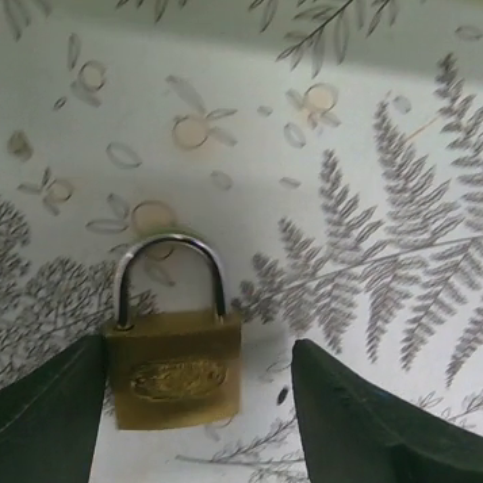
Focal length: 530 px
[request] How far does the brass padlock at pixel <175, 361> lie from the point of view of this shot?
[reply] The brass padlock at pixel <175, 361> sits about 15.0cm away.
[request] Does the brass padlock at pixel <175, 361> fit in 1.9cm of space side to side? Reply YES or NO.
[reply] NO
